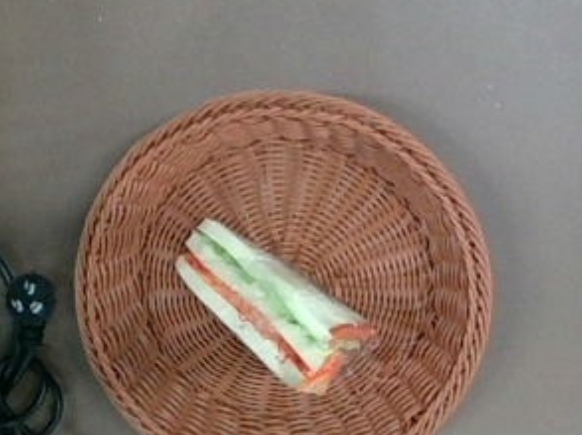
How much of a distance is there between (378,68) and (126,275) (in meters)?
0.238

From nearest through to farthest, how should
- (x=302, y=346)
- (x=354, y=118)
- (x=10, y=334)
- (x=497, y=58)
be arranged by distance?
(x=302, y=346), (x=354, y=118), (x=497, y=58), (x=10, y=334)

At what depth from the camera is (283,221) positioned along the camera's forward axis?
570 millimetres

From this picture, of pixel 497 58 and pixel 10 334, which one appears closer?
pixel 497 58

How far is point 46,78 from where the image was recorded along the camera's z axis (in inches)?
22.49

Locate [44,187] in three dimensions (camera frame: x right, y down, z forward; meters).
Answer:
(-0.185, -0.022, 0.589)

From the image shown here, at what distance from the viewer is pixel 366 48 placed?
554 millimetres

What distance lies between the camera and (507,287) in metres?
0.584

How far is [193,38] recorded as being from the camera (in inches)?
22.03

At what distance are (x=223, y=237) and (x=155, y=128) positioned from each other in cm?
10.2

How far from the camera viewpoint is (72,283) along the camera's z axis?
1.982 feet

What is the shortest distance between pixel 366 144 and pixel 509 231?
139 mm

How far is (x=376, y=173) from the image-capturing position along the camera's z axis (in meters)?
0.557

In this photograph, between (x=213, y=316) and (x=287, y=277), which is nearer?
(x=287, y=277)

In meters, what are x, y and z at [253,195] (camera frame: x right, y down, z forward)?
(-0.027, -0.016, 0.567)

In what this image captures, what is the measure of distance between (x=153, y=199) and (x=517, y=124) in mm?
270

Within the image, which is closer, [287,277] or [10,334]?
[287,277]

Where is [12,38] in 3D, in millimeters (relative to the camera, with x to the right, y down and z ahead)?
(-200, -129, 567)

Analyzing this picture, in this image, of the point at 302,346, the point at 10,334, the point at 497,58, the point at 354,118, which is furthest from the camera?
the point at 10,334

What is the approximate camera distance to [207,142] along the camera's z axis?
53.7 cm

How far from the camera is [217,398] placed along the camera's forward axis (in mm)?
602

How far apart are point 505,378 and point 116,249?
31.5 cm
